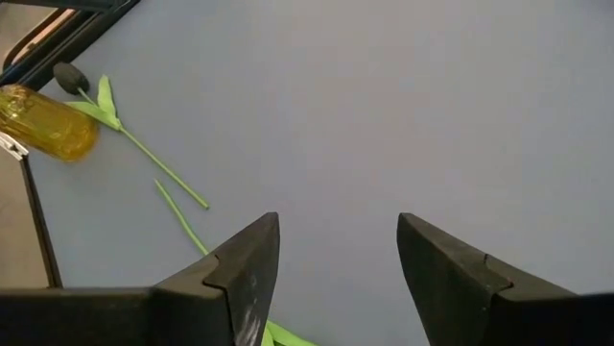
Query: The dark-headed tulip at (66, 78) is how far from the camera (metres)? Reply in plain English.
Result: The estimated depth of the dark-headed tulip at (66, 78) from the camera is 0.418 metres.
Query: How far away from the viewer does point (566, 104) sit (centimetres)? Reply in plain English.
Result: Relative to the camera, point (566, 104) sits at a depth of 24.3 centimetres.
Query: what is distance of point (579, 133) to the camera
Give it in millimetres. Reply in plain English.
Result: Relative to the camera, point (579, 133) sits at a depth of 233 millimetres.
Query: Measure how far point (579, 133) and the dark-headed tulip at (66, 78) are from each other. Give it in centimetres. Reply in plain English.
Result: Between point (579, 133) and the dark-headed tulip at (66, 78), the distance is 57.9 centimetres.
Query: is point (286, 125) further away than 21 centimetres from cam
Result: yes
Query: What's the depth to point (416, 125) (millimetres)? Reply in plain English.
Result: From the lens, point (416, 125) is about 275 millimetres away.
